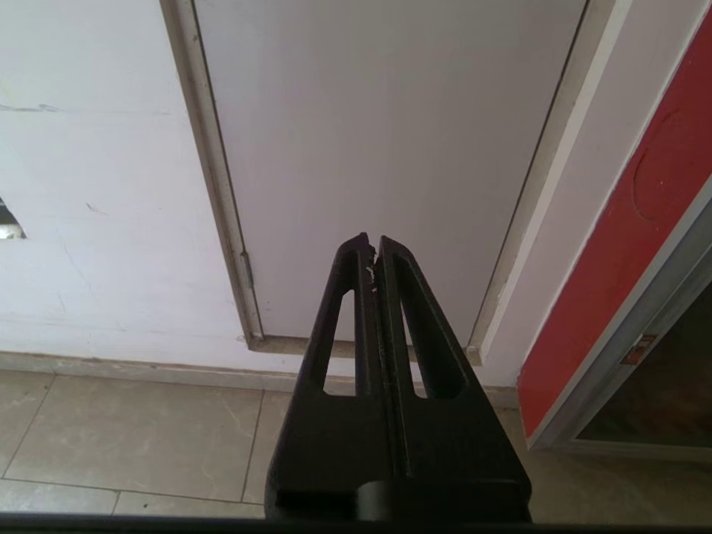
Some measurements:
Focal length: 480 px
Query: please estimate depth for the spot at pixel (31, 420)
Use meters.
Result: around 1.24 m
Query: From the camera, how far is the spot at pixel (213, 505)? Use meters.
Result: around 1.11 m
Query: Please determine whether the spot at pixel (74, 412) is closer to the camera than the spot at pixel (202, 130).
Result: no
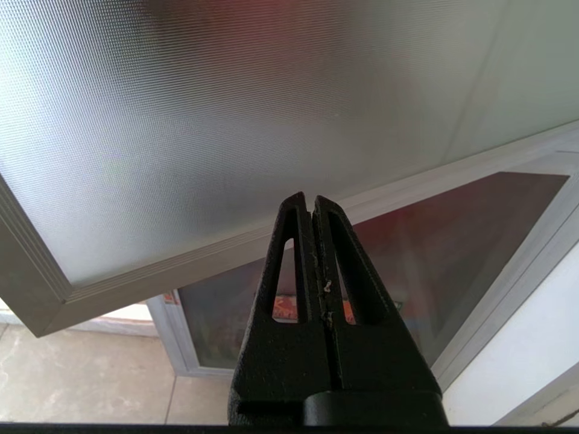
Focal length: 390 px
Query: please estimate depth for the spot at pixel (499, 288)
Use meters.
Result: around 0.65 m
Query: From the camera, how far is the spot at pixel (95, 400)? Use meters.
Result: around 1.11 m
Query: Please determine whether the spot at pixel (509, 200) is closer to the camera than the spot at pixel (135, 398).
Result: yes
